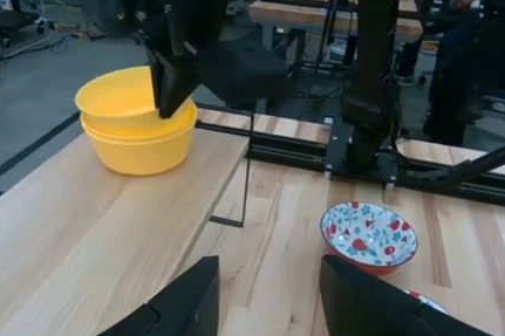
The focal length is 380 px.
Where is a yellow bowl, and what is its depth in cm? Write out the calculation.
Position in the image: (147, 157)
Edges: (96, 151), (187, 148)
Apparent span = √((187 − 96)² + (151 − 148)²) = 91 px
Real span ≈ 9.1 cm
Distance from the camera = focal length × real span / apparent span = 380 × 9.1 / 91 = 38.0 cm
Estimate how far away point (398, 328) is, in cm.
6.6
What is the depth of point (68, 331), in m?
0.250
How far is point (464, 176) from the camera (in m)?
0.619
